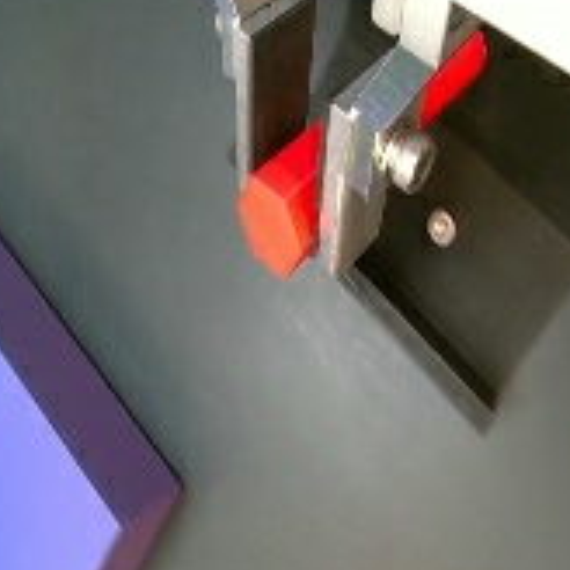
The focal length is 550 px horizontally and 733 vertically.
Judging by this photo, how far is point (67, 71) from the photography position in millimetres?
303

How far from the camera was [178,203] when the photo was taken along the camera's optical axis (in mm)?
277

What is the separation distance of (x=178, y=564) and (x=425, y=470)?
0.133 meters

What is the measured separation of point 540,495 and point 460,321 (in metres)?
0.061

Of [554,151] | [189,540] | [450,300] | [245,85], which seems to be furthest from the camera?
[189,540]

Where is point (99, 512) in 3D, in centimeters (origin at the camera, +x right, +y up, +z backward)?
(-8.0, -7.3, -22.8)

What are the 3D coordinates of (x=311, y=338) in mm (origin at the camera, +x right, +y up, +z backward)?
(12, -19, -251)

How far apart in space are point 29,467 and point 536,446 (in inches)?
8.65

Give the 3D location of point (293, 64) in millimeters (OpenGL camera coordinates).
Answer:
(2, 43, -143)

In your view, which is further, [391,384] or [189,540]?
[189,540]

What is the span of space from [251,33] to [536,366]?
15.6cm

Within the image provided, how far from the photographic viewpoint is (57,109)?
306 millimetres

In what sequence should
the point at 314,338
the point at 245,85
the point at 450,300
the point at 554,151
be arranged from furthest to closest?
the point at 314,338 > the point at 450,300 > the point at 554,151 > the point at 245,85

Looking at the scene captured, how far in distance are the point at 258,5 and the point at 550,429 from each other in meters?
0.168

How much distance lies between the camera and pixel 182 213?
276 millimetres

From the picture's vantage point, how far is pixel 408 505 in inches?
9.24

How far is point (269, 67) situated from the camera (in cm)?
13.6

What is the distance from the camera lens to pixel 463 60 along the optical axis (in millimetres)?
190

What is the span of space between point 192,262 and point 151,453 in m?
0.076

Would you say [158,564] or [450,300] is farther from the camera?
[158,564]

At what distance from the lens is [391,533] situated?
0.779ft

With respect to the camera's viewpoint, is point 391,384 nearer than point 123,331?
Yes

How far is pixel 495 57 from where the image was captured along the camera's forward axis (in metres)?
0.194
